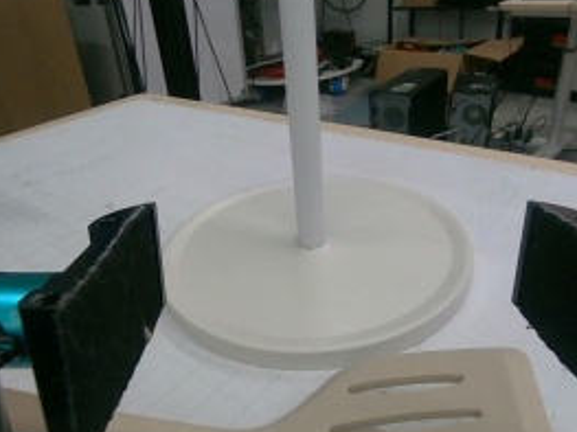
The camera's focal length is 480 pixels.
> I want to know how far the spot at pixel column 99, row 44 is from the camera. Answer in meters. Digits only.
2.28
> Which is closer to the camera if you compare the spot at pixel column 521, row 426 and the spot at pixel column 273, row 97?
spot at pixel column 521, row 426
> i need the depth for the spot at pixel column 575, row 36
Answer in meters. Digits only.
1.61
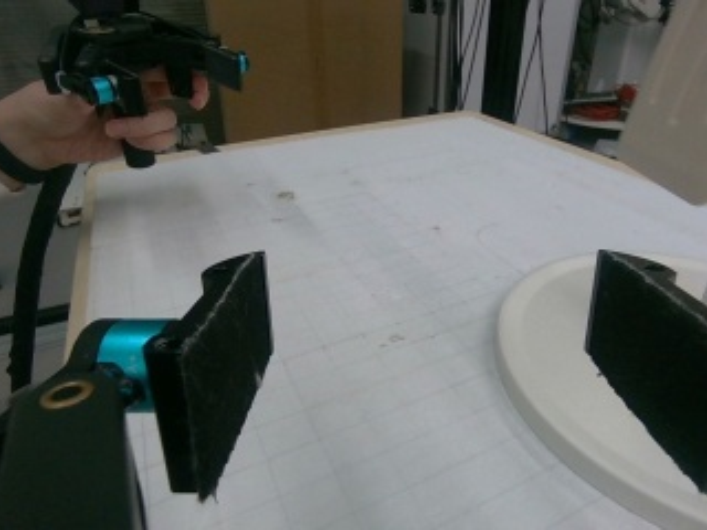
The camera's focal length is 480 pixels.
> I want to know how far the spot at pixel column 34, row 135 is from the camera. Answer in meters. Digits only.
0.40
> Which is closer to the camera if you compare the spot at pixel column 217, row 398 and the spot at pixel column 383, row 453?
spot at pixel column 217, row 398
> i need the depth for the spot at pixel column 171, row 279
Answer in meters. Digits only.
0.34
